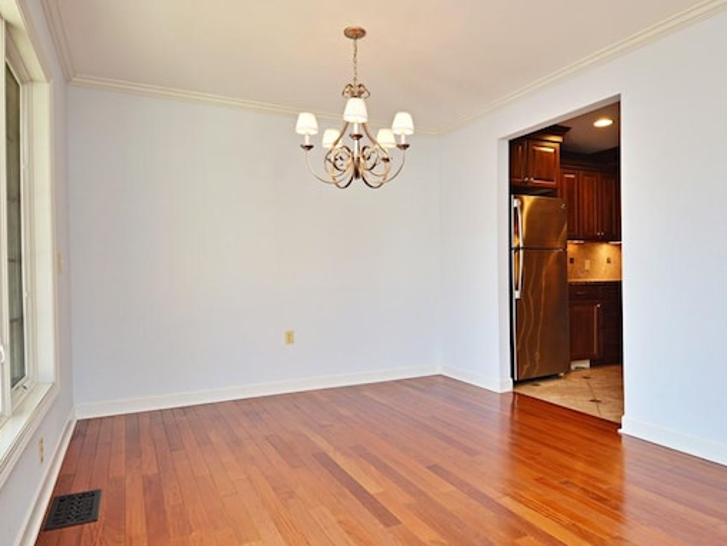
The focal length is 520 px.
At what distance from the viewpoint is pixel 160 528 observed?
226cm

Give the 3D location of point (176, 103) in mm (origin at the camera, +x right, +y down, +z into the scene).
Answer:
(-1492, -1355, 4296)

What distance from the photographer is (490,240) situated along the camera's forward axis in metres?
4.65

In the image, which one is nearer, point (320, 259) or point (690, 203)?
point (690, 203)

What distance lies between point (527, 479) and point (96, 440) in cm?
267

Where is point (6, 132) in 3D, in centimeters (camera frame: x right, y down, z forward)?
(-164, -65, 251)

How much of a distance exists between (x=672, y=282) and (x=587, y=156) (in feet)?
11.3

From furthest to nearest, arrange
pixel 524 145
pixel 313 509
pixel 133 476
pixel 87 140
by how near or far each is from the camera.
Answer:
pixel 524 145, pixel 87 140, pixel 133 476, pixel 313 509

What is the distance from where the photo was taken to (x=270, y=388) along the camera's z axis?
15.1 ft

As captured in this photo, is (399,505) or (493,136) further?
(493,136)

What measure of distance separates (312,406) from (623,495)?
7.88 feet

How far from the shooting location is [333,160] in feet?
11.8

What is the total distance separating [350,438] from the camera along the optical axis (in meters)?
3.38

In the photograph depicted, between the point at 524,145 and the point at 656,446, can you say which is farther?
the point at 524,145

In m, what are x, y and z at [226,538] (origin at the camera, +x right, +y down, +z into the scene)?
(-0.56, 1.08, 2.16)

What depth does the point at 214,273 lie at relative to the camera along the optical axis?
14.5ft

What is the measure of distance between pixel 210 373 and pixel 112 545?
2293 millimetres

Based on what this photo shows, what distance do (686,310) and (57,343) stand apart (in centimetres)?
369

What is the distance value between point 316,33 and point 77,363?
288 centimetres

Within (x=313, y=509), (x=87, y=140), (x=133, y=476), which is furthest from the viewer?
(x=87, y=140)

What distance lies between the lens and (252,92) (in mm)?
4212

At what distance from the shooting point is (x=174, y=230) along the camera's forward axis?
14.1 ft

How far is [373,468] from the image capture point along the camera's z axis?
2852 mm
